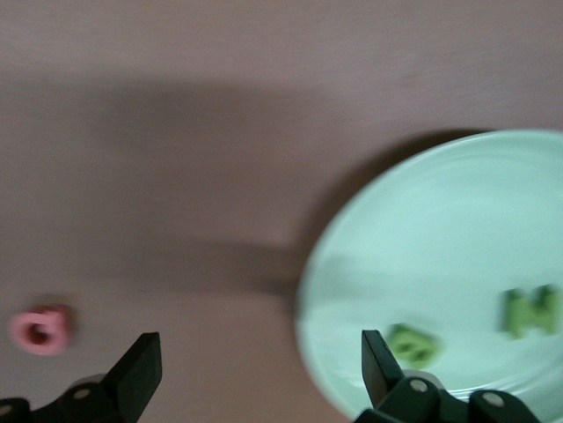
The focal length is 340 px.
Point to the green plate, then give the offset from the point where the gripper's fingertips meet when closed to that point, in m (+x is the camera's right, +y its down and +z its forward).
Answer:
(439, 229), offset (0.098, -0.050, 0.026)

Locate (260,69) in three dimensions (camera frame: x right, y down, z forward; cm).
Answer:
(-1.2, -7.3, 17.2)

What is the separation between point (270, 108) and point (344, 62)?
4.4 centimetres

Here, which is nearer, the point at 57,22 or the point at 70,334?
the point at 57,22

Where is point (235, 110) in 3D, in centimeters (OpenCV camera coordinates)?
(-2.5, -5.3, 17.8)

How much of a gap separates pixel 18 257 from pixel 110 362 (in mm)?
90

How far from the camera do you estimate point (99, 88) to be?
176 millimetres

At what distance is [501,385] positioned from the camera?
21.7 centimetres

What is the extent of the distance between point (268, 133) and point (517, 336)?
0.624ft

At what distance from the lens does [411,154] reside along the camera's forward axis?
18.2 centimetres

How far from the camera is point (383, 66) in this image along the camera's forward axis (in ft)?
0.557

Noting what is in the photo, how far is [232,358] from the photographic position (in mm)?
226

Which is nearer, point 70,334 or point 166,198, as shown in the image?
point 166,198

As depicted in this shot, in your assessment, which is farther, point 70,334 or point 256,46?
point 70,334

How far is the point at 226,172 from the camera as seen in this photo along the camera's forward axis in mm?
188

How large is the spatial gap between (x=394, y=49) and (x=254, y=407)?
0.795 ft

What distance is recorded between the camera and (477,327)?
209 mm

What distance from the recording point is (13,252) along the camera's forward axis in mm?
207
